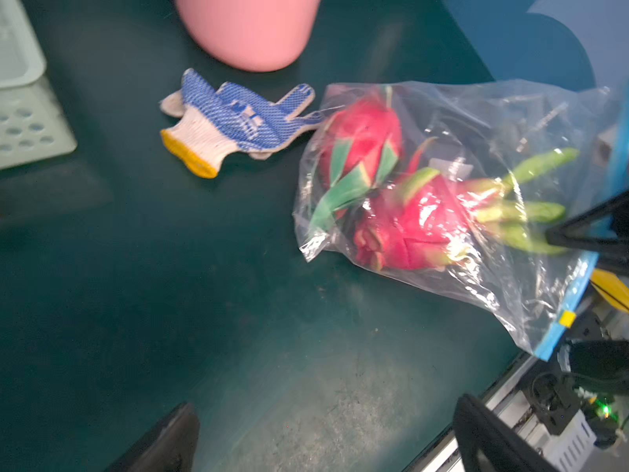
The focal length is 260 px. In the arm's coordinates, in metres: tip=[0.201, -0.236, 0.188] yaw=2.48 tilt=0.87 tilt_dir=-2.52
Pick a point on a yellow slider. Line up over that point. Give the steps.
Yellow slider: at (567, 318)
Where the gripper would land: (264, 371)
Gap right in the image ≈ 0.240 m
Gap up in the image ≈ 0.040 m
Image right, in the arm's axes = (cos(yaw), sin(yaw)) = (cos(2.48), sin(2.48)) = (-0.789, 0.614)
Image up, in the arm's axes = (-sin(yaw), cos(yaw)) = (-0.614, -0.789)
Move = gap right × image right + gap up × image up = 0.240 × (-0.789, 0.614) + 0.040 × (-0.614, -0.789) = (-0.214, 0.116) m
New position = tip + move = (0.201, -0.236) + (-0.214, 0.116) = (-0.013, -0.120) m
Distance to move = √((-0.214)² + 0.116²) = 0.243 m
Lined up before moving (within 0.02 m)? 0.243 ≥ 0.02, so no
